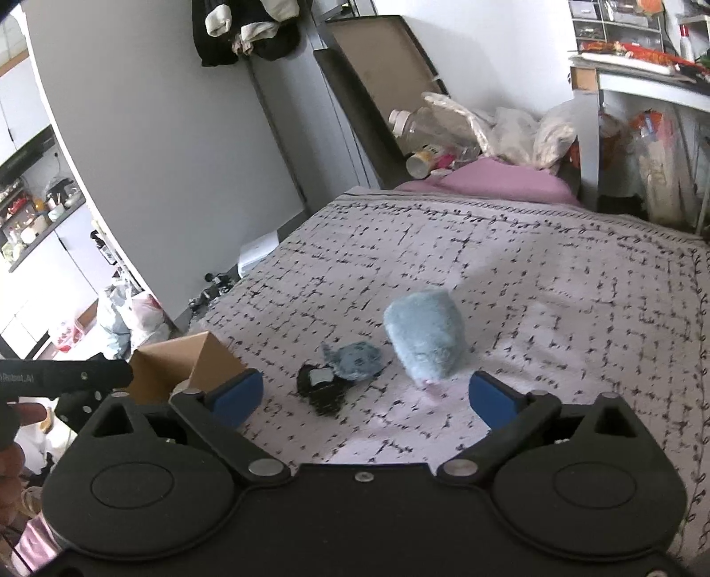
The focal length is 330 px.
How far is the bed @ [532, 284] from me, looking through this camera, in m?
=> 0.355 metres
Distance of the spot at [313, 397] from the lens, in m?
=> 0.327 metres
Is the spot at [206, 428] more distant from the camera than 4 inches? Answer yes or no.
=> no
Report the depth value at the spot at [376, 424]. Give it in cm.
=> 29.2 centimetres
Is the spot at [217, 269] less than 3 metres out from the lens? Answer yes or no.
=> yes
